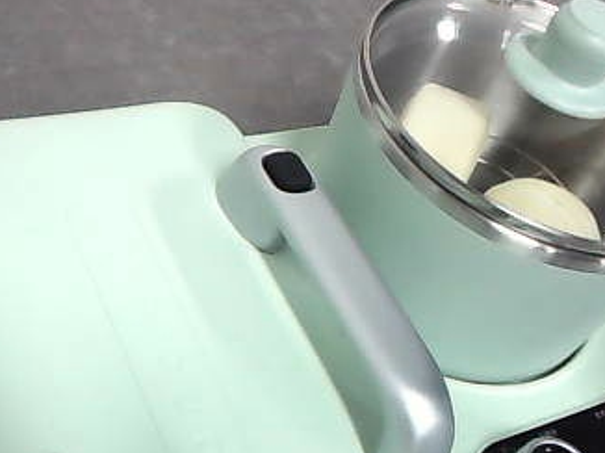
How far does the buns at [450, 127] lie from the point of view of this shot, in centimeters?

37.0 centimeters

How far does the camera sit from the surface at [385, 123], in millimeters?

329 millimeters

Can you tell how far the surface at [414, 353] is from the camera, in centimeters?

27.4 centimeters

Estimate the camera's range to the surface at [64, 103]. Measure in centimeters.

48.5 centimeters

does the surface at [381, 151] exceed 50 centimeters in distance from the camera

no

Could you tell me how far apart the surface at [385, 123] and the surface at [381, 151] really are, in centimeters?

1.1 centimeters

